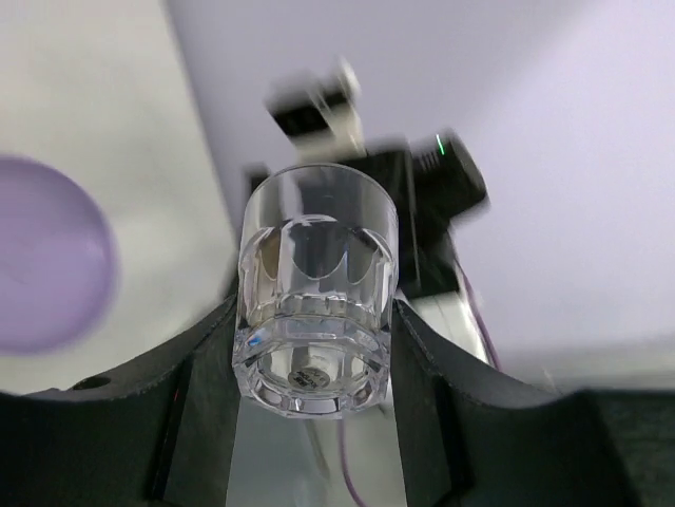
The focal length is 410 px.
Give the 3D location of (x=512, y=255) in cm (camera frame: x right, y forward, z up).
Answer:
(32.9, 76.8, 0.2)

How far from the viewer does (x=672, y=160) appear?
667 mm

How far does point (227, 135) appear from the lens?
2.708ft

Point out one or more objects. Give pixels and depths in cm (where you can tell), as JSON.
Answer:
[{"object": "purple plate", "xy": [42, 254], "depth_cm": 44.0}, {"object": "glass", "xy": [315, 283]}]

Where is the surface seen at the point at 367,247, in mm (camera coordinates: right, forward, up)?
(11, 142, 3)

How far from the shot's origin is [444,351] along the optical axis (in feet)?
0.311

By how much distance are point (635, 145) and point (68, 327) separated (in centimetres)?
85.8

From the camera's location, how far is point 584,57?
65.3cm

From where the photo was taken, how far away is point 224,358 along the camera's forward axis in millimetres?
113

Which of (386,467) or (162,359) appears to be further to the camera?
(386,467)

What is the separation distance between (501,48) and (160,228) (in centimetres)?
62.0

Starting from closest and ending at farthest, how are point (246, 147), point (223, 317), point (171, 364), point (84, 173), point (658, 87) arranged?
point (171, 364) < point (223, 317) < point (84, 173) < point (658, 87) < point (246, 147)

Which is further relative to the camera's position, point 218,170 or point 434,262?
point 218,170

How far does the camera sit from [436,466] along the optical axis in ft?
0.256

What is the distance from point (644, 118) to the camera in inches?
25.88

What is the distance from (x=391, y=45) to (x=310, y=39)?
0.147 m

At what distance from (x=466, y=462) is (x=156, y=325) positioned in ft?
1.964

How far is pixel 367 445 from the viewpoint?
1023 millimetres
